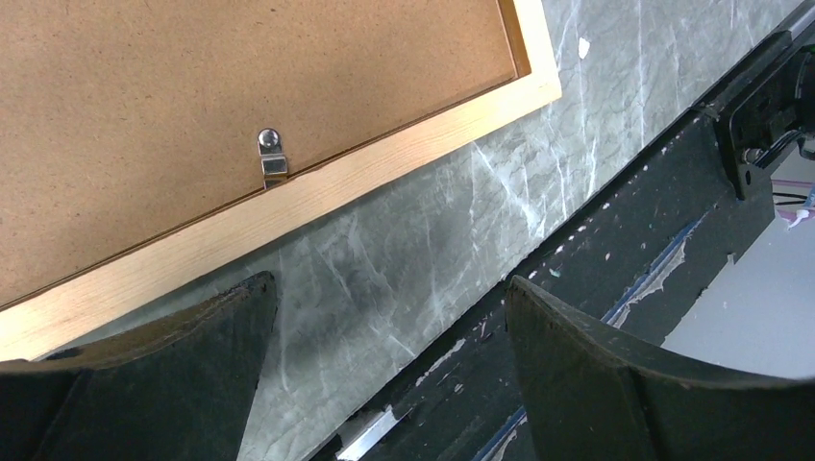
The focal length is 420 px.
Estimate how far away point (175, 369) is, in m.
0.084
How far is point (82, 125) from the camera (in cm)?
11.3
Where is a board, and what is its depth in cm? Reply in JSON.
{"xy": [46, 319], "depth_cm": 10.7}
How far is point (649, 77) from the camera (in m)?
0.241
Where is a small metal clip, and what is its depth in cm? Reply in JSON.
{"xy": [270, 146], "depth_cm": 13.6}
